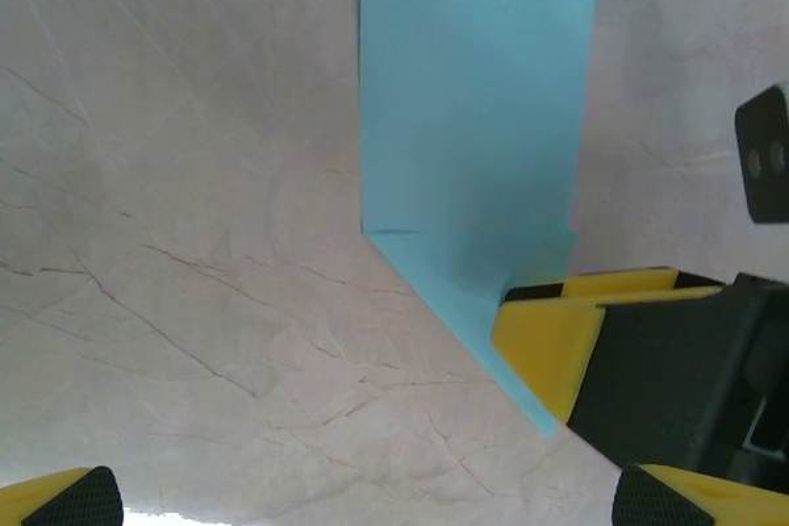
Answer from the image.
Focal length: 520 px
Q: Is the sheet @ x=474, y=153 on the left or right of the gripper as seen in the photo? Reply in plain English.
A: That's right.
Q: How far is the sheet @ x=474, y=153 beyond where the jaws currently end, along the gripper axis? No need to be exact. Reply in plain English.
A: 0.12 m more.
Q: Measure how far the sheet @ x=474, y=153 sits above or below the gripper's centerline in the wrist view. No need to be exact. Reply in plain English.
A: Go 0.04 m up.
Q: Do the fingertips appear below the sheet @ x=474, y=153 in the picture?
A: Yes.
